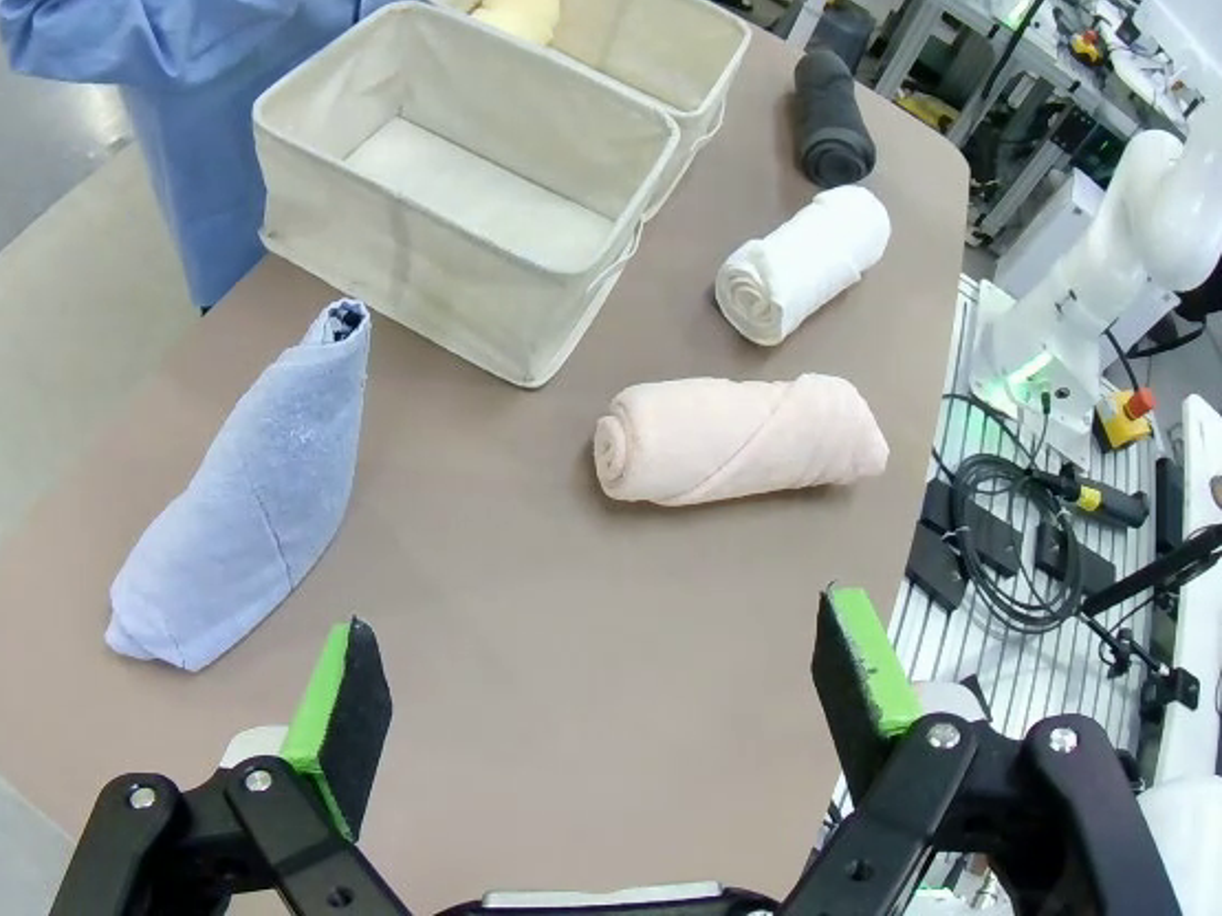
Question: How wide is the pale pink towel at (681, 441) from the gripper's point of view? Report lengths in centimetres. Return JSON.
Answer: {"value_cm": 8.5}

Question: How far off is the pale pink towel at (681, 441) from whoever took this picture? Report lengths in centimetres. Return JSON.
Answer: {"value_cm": 54.1}

